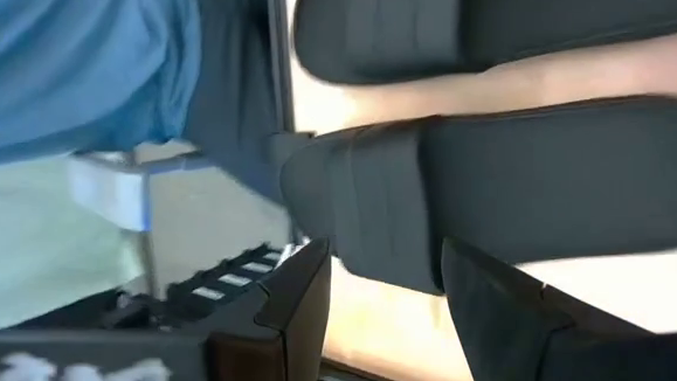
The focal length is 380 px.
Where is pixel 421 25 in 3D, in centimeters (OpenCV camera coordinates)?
(4.1, -8.2, 18.5)

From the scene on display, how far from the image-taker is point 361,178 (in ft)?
0.77

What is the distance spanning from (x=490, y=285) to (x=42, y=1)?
686 millimetres

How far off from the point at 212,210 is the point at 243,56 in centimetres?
104.5

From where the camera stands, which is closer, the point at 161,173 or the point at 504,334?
the point at 504,334

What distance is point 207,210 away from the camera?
1552mm

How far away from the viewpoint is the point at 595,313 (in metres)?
0.06

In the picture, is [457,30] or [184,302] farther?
[184,302]

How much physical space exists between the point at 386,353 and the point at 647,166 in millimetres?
226

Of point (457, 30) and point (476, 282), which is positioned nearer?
point (476, 282)

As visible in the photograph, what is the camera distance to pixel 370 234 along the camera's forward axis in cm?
23.9

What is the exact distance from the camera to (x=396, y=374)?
12.25 inches

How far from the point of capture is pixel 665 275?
20.1 centimetres

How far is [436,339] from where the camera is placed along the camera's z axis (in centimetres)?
28.5

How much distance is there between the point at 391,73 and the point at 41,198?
175.3 centimetres

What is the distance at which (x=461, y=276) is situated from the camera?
9.0cm

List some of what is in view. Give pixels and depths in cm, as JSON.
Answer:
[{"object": "black slide", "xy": [501, 185], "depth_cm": 21.8}]

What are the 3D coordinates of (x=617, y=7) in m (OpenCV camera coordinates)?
(0.131, -0.086, 0.172)
